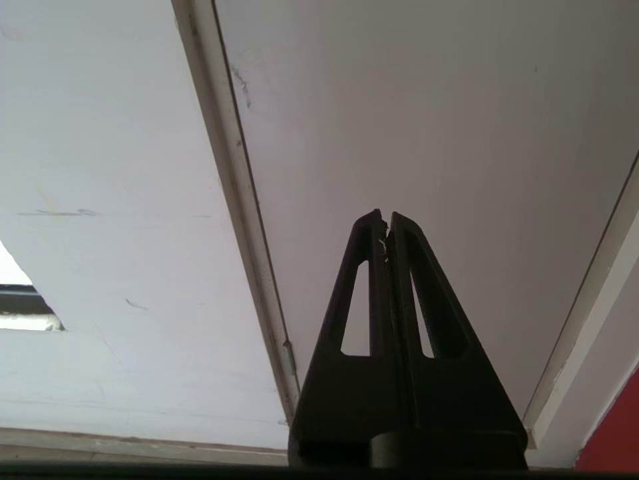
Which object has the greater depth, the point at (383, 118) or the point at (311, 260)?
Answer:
The point at (311, 260)
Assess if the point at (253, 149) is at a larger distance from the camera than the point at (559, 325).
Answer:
No
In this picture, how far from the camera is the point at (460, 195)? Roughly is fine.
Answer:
Around 59 cm
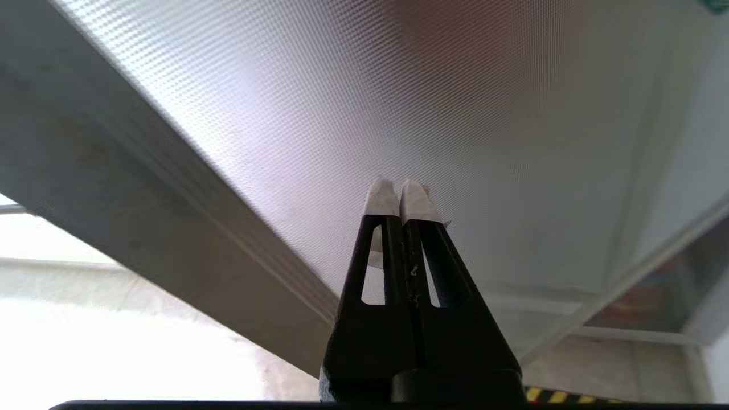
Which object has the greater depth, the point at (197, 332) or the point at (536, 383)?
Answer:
The point at (197, 332)
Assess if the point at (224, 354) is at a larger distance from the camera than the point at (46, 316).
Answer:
No
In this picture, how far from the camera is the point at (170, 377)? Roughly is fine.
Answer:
Around 166 cm
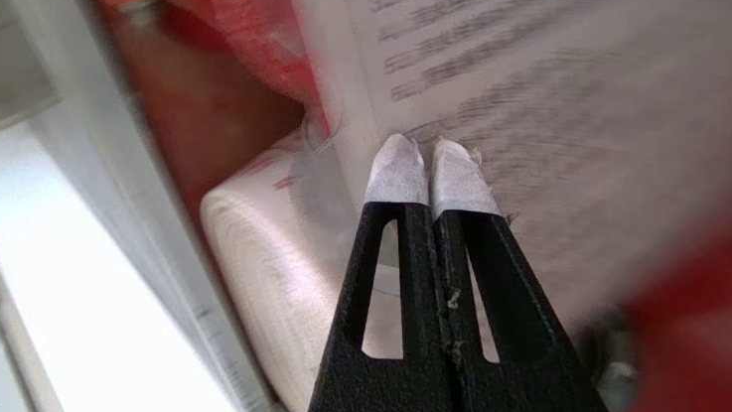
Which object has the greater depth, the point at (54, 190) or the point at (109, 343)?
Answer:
The point at (54, 190)
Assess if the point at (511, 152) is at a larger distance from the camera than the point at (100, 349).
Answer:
No
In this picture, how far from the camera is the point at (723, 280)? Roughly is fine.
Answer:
Around 27 cm
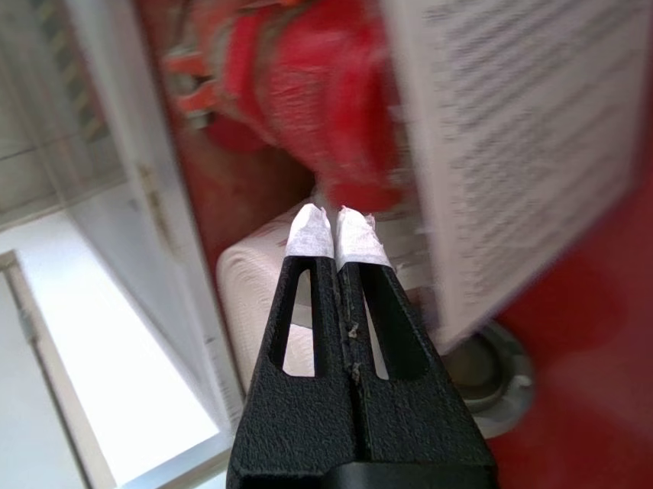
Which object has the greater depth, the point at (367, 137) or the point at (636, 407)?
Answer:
The point at (636, 407)
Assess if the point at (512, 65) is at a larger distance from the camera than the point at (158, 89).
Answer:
No
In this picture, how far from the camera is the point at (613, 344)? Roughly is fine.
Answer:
Around 32 cm
